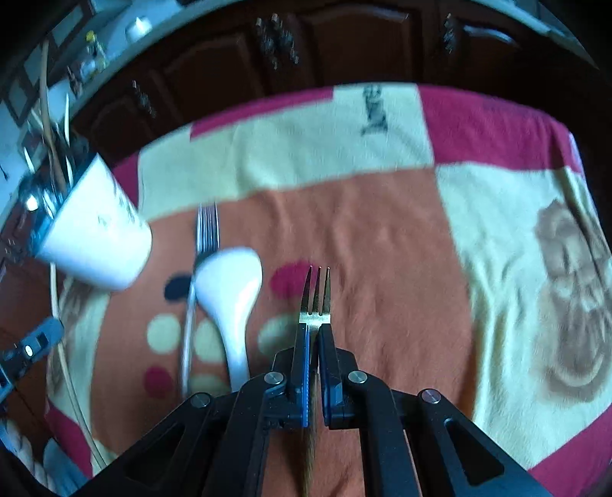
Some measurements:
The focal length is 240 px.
For point x=458, y=161 and the small gold fork at x=315, y=298, how much farther from the camera is the first in cm? Spell it out. Answer: three centimetres
what is distance of point x=461, y=288 to the camera
I need it in cm. Spell it out. Answer: thirteen centimetres
Quick one: depth of point x=388, y=353 in cm? Spell it out. Answer: twelve centimetres
How much distance lies between point x=497, y=236 and the small gold fork at x=315, y=298, point to point in cm? Spell it out. Answer: fifteen centimetres
Is the gap between the camera and point x=362, y=83 smaller than 20 centimetres? (yes/no) Answer: no
point x=497, y=236 or point x=251, y=201 nearer to camera Answer: point x=497, y=236
the depth at point x=185, y=250 in cm? Spell it out. Answer: twenty centimetres
